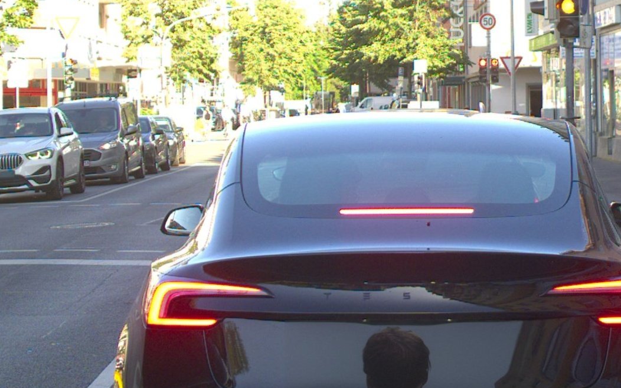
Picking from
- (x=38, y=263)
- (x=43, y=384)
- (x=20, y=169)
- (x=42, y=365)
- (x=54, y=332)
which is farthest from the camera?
(x=20, y=169)

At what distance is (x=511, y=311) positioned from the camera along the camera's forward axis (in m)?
5.71

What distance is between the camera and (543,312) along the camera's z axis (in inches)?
228

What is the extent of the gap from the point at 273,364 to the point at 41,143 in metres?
28.1

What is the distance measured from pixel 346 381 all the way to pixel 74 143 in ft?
93.5

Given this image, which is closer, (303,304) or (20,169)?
(303,304)

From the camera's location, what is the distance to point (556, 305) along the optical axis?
5769 millimetres

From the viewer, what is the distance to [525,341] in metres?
5.67

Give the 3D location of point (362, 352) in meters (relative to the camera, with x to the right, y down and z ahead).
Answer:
(0.15, 0.45, 5.79)

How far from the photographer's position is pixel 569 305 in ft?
18.6

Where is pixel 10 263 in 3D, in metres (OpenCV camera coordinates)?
(-2.80, 0.64, 19.11)

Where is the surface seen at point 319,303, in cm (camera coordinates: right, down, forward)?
(3, 31, 570)

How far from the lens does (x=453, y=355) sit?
5.75 metres

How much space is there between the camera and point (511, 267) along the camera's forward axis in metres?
5.72

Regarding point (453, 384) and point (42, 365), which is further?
point (42, 365)

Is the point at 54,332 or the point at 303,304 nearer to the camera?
the point at 303,304

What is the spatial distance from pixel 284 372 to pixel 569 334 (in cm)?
81

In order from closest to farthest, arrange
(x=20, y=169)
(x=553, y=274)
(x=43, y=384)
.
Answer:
(x=553, y=274) → (x=43, y=384) → (x=20, y=169)

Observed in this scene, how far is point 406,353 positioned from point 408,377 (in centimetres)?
8

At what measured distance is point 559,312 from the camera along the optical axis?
5822mm

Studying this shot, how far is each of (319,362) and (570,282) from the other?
74 cm

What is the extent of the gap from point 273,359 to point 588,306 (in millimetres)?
927

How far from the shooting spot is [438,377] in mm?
5718
